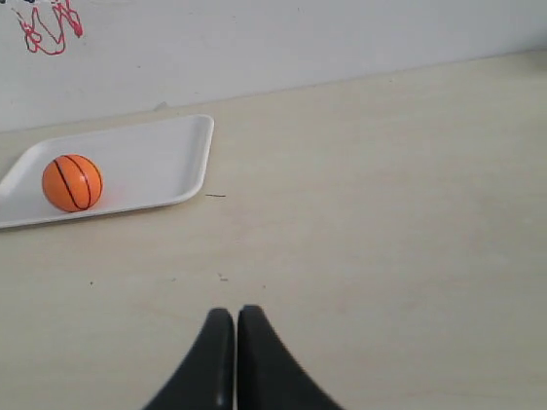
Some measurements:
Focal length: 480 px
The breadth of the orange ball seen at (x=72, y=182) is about 6cm.
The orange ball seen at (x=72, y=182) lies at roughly 47cm from the camera.
